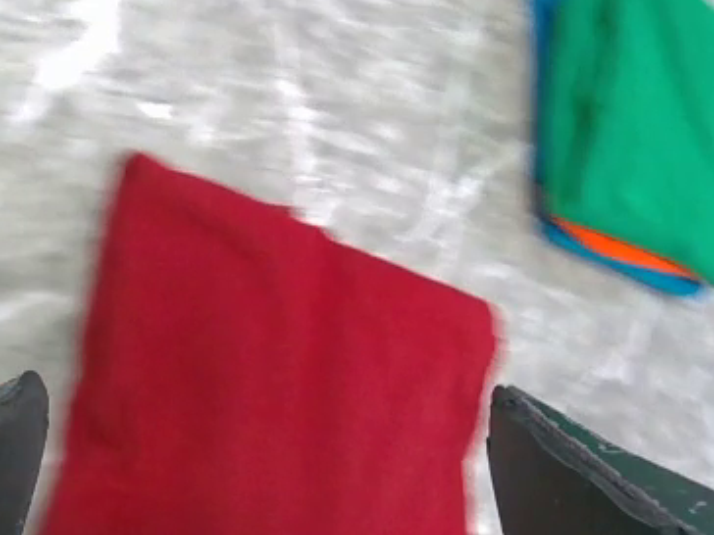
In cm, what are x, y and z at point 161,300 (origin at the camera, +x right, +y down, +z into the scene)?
(-9.0, 1.5, 34.7)

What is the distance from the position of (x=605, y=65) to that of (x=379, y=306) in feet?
0.81

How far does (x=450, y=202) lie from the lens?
1.695ft

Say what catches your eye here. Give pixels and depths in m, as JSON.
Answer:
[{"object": "folded green t-shirt", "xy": [662, 128], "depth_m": 0.556}]

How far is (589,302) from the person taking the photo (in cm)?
60.6

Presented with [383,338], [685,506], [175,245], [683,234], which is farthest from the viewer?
[683,234]

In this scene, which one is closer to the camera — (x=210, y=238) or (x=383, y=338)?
(x=210, y=238)

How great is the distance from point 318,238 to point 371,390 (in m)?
0.09

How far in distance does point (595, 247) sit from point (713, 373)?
0.23 meters

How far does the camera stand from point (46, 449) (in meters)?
0.31

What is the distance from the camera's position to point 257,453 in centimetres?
36.3

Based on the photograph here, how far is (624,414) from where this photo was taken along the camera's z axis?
61.3 centimetres

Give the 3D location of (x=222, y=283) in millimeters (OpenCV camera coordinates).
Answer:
(-66, 8, 369)

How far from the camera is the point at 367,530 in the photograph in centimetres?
39.5

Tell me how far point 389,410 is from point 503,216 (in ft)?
0.63

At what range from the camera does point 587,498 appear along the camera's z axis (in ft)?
0.33

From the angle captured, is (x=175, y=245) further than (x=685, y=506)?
Yes

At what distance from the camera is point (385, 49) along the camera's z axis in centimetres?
50.1
